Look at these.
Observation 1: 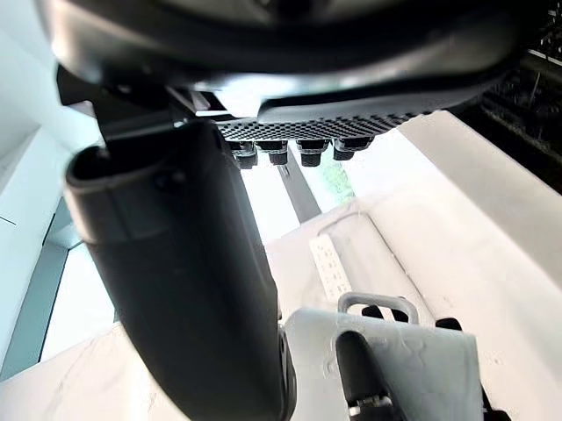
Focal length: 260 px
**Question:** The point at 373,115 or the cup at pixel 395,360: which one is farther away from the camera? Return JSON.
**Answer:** {"estimate": "cup at pixel 395,360"}

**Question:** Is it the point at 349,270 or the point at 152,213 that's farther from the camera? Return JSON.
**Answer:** {"estimate": "point at 349,270"}

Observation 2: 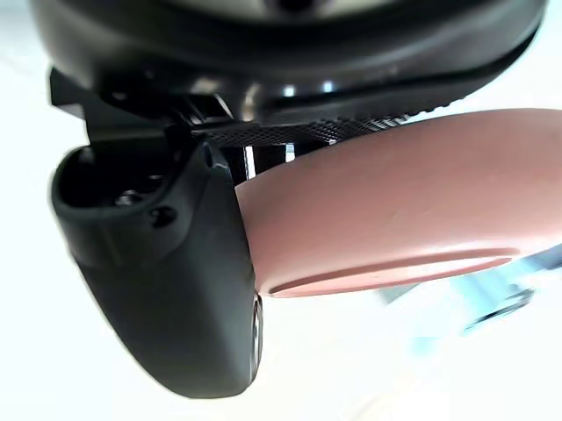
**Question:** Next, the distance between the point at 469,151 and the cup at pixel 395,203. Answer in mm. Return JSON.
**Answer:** {"estimate_mm": 25}

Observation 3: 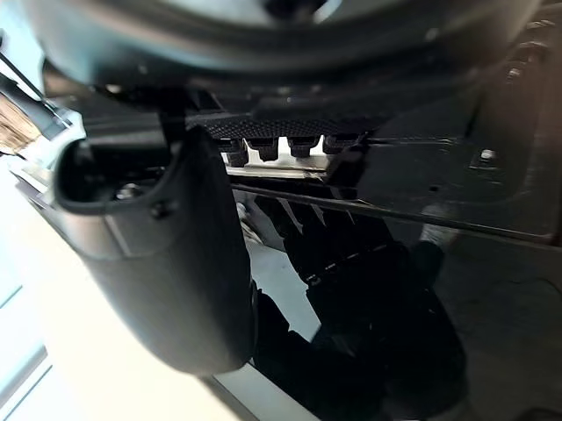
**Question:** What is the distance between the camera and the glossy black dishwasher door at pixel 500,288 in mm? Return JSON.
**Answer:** {"estimate_mm": 127}

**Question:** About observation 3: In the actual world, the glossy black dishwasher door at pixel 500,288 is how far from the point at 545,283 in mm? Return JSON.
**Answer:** {"estimate_mm": 23}

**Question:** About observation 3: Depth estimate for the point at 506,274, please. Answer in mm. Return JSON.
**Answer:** {"estimate_mm": 121}

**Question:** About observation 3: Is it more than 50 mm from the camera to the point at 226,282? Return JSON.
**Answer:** {"estimate": true}

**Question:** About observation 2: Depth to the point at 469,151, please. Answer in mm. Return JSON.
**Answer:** {"estimate_mm": 74}

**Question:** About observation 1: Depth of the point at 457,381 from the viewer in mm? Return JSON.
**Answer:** {"estimate_mm": 141}

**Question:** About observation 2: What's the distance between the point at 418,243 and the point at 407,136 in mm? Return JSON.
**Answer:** {"estimate_mm": 32}

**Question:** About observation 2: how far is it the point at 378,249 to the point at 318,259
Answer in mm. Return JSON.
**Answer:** {"estimate_mm": 17}

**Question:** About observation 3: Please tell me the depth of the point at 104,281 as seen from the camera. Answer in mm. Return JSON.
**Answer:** {"estimate_mm": 53}

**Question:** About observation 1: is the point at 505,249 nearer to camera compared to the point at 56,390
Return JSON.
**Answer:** {"estimate": true}

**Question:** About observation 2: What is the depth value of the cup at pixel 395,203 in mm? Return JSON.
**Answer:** {"estimate_mm": 75}

